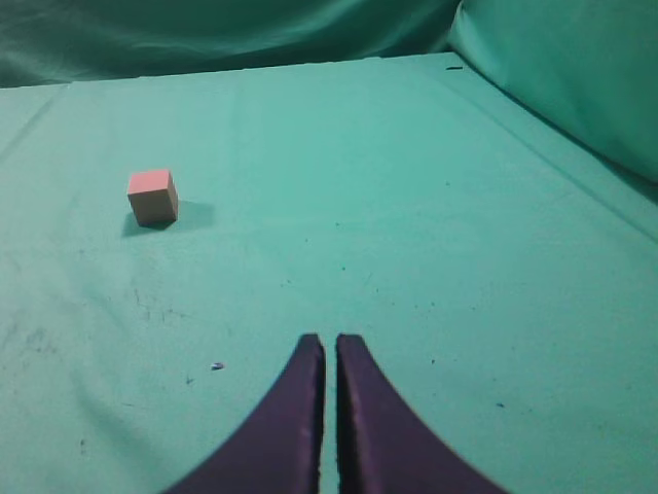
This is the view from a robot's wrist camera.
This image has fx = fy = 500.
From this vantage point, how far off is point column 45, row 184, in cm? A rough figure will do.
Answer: 46 centimetres
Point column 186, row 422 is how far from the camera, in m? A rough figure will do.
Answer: 0.26 metres
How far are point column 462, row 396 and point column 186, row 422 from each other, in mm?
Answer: 143 millimetres
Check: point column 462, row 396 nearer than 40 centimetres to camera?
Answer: yes
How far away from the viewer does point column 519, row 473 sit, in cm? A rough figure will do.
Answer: 23 centimetres
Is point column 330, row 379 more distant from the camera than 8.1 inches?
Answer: no
